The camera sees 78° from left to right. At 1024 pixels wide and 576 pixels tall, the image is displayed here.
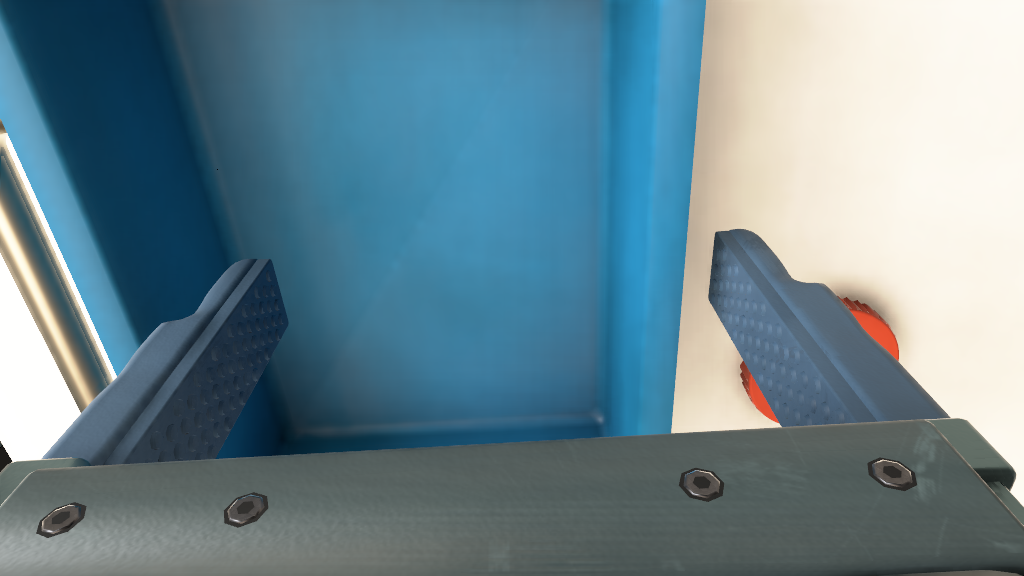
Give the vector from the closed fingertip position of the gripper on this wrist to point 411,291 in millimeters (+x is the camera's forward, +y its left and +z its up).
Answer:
(48, 29, -4)

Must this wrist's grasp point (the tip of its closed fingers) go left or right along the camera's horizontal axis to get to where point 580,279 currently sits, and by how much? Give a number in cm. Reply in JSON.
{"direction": "right", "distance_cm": 2.7}

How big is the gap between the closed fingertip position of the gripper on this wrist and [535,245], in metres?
0.043

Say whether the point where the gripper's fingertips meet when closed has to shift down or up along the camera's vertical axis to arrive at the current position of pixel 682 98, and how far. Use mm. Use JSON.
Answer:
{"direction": "up", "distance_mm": 36}

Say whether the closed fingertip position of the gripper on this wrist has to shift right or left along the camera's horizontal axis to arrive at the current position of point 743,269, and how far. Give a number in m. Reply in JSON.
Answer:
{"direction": "right", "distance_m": 0.055}

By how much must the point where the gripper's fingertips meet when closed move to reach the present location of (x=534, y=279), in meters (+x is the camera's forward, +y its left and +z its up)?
(0.046, -0.012, 0.000)

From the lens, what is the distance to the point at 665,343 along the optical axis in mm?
156

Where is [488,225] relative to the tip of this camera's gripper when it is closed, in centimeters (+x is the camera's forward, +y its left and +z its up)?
(3.7, 0.3, 1.7)

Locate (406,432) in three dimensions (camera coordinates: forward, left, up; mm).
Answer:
(238, 40, -54)

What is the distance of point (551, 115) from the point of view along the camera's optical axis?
184mm

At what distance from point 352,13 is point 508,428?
0.149 meters

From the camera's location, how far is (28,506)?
0.073 m

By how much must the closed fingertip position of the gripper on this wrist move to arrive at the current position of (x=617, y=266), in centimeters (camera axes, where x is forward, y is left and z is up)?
(2.4, -3.6, 0.4)

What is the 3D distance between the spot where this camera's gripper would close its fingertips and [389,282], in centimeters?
5.9

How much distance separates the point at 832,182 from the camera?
0.670ft

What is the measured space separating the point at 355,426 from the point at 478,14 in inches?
5.99

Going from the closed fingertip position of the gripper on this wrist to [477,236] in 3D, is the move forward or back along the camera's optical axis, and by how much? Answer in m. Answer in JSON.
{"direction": "forward", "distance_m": 0.038}

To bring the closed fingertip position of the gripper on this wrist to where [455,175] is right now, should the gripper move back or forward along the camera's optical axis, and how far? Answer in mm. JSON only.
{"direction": "forward", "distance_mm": 28}

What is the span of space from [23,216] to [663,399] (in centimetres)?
15.8

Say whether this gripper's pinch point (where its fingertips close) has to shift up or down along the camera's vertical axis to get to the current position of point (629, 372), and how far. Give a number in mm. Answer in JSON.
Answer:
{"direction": "down", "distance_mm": 26}
